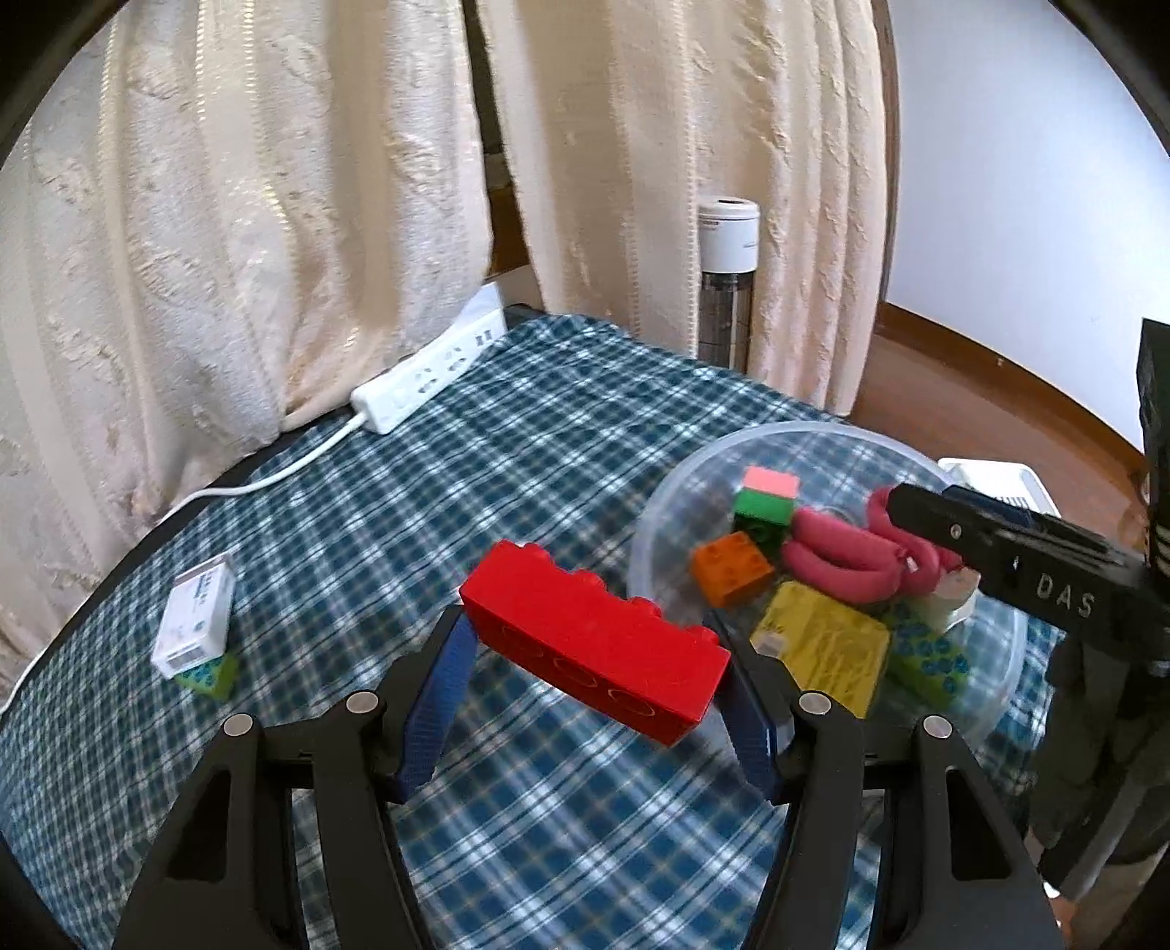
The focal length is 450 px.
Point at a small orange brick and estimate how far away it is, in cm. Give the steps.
Location: (732, 568)
Endpoints: (699, 587), (762, 552)
Apparent size = √((762 − 699)² + (587 − 552)²) = 72 px
Physical size ≈ 3.7 cm
Depth = focal length × physical size / apparent size = 450 × 3.7 / 72 = 23.1 cm
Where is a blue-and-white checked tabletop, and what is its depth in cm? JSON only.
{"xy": [512, 454], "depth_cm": 33.2}
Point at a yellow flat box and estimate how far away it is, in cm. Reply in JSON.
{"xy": [823, 647], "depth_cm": 16.1}
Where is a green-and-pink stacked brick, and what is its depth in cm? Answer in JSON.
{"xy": [765, 498], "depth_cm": 23.0}
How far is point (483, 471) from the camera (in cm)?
32.3
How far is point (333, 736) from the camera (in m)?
0.063
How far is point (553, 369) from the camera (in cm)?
40.8
